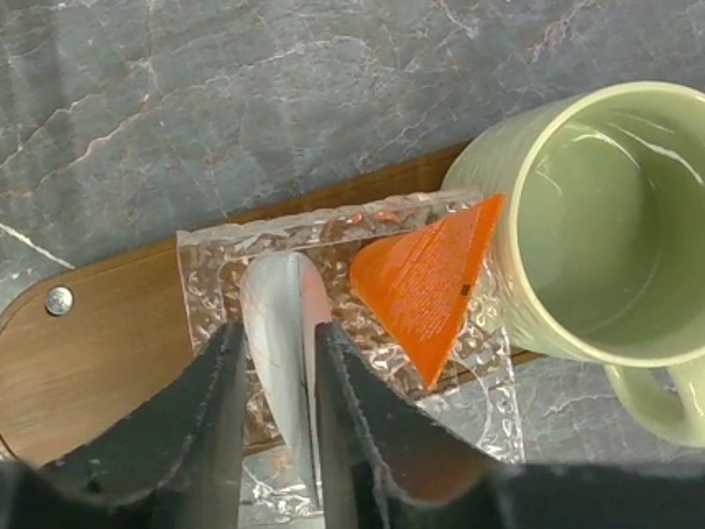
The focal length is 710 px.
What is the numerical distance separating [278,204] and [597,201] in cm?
14.1

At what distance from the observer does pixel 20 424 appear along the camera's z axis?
294mm

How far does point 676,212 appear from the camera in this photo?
29.1cm

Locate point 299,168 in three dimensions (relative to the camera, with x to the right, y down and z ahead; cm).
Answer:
(-2.6, -4.5, 33.4)

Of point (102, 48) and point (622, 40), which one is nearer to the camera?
point (102, 48)

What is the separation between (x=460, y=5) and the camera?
0.342 metres

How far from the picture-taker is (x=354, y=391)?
10.2cm

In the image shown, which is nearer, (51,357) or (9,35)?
(51,357)

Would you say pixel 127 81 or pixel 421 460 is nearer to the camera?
pixel 421 460

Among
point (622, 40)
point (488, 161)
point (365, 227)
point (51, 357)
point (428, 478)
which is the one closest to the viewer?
point (428, 478)

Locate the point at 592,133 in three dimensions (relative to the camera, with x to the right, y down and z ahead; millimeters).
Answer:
(100, -55, 309)

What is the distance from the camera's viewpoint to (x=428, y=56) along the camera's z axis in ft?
1.118

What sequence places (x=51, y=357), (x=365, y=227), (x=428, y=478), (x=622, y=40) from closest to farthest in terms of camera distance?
(x=428, y=478) < (x=365, y=227) < (x=51, y=357) < (x=622, y=40)

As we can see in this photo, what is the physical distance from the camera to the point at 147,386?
0.301m

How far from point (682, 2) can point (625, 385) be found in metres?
0.192

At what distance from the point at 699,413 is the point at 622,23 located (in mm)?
195

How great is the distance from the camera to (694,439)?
0.261m

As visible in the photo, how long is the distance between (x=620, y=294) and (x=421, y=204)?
12.9 cm

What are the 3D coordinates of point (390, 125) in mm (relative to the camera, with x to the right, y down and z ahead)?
(17, -66, 339)

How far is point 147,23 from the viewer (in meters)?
0.325

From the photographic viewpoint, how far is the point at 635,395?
29.5 centimetres

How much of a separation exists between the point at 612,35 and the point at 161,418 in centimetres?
32.7

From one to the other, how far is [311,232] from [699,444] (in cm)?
15.6
